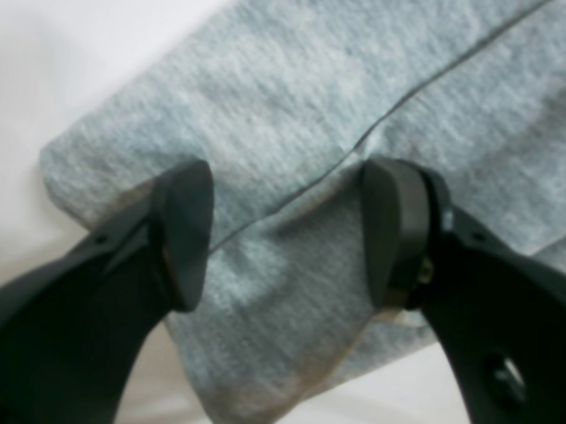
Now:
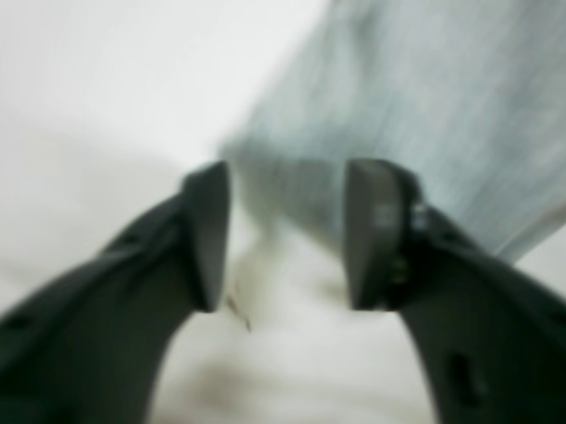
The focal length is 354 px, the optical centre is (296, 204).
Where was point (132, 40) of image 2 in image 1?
out of view
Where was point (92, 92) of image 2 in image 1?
out of view
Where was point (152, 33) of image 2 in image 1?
out of view
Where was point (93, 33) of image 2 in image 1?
out of view
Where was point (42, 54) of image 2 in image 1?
out of view
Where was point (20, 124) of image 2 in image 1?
out of view
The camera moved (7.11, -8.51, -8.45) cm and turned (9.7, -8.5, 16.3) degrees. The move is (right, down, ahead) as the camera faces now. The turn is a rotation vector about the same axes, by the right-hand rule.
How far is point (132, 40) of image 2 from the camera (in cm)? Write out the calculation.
Same point in image 1: out of view, so can't triangulate
Estimated depth ≈ 19.7 cm
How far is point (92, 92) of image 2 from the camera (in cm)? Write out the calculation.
Same point in image 1: out of view, so can't triangulate
Estimated depth ≈ 20.9 cm
